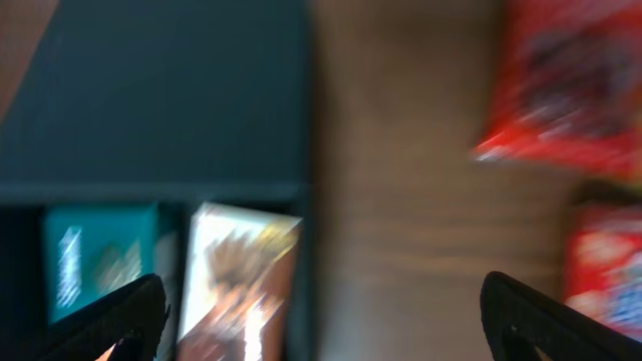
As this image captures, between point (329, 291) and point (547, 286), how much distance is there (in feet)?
0.572

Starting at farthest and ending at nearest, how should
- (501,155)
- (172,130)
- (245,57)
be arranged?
(501,155), (245,57), (172,130)

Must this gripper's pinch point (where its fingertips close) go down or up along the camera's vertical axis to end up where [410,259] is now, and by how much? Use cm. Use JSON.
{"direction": "down", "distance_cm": 3.0}

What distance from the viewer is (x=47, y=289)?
9.21 inches

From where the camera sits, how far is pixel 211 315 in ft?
0.789

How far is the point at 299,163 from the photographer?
0.610 feet

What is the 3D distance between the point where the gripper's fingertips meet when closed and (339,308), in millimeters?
188

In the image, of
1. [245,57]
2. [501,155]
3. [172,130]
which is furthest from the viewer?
[501,155]

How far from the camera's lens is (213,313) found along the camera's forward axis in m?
0.240

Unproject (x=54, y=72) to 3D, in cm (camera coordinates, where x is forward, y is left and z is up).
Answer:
(22.6, 18.5, 7.5)

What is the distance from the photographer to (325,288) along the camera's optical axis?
267 millimetres

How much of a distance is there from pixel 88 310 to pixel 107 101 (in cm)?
18.3

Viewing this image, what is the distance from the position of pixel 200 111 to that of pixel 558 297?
304 mm

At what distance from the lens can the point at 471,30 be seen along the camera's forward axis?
0.251 m

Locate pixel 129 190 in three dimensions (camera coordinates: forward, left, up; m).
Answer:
(0.182, 0.106, -0.006)

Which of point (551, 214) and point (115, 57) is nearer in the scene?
point (115, 57)

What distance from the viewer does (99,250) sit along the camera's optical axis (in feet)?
0.749

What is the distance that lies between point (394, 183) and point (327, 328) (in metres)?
0.132

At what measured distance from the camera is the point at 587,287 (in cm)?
23.0

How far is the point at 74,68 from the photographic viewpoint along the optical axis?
0.226 metres

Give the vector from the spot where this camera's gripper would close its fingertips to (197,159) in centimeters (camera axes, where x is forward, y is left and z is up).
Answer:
(9.2, 6.9, 4.6)

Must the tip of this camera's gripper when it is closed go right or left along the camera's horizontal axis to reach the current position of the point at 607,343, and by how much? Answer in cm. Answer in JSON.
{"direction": "right", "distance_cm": 5.3}

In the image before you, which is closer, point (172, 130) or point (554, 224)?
point (172, 130)

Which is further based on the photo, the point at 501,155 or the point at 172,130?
the point at 501,155

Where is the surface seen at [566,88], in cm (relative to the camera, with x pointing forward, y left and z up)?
(22.3, -17.2, 6.2)

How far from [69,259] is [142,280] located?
194 millimetres

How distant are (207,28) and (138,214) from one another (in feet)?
0.464
